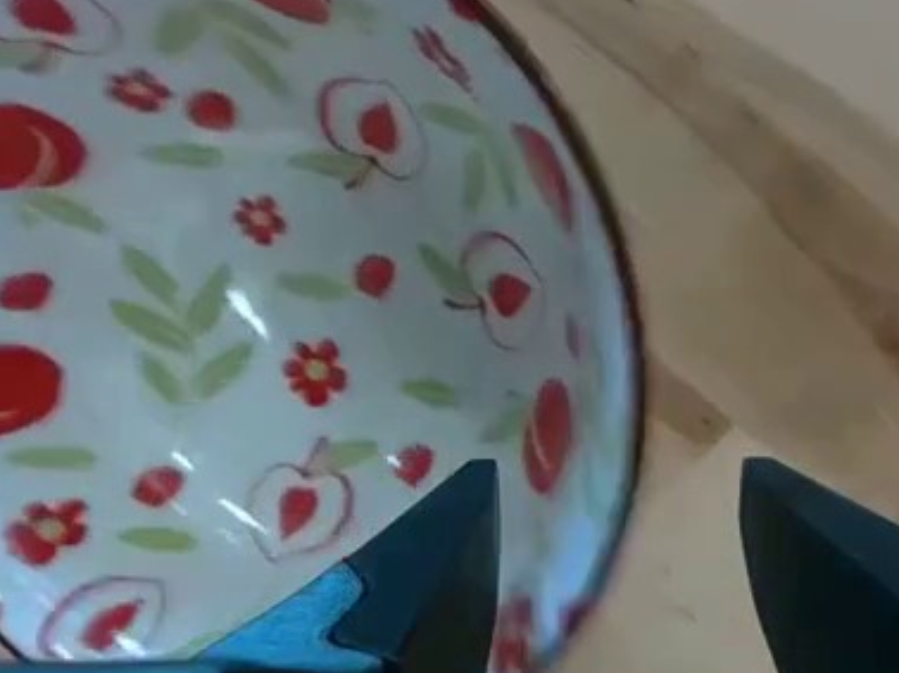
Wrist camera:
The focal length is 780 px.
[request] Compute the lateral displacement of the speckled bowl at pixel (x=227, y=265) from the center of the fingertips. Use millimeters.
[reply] left: 76 mm
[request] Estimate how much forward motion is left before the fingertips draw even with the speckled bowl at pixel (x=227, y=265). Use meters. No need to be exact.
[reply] 0.05 m
